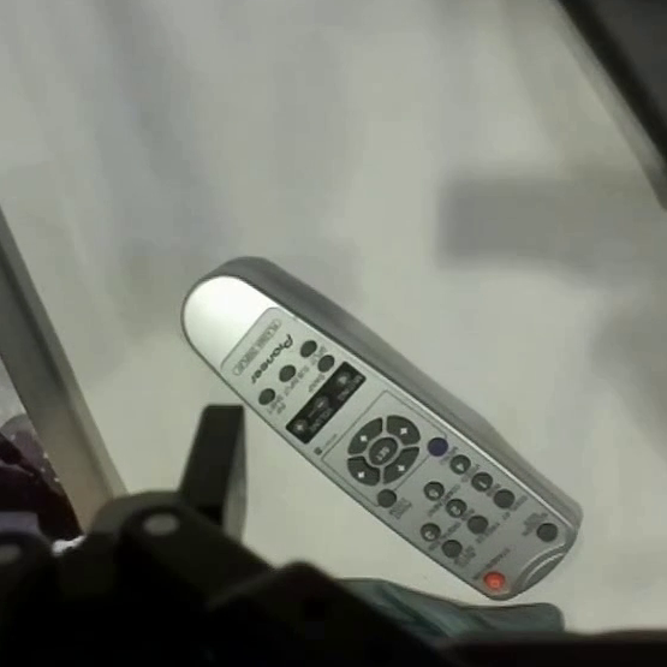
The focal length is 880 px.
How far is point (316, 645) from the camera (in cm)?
8.6
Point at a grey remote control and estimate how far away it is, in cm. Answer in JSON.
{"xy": [371, 422], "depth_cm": 31.2}
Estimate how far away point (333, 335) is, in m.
0.307
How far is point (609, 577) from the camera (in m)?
0.335
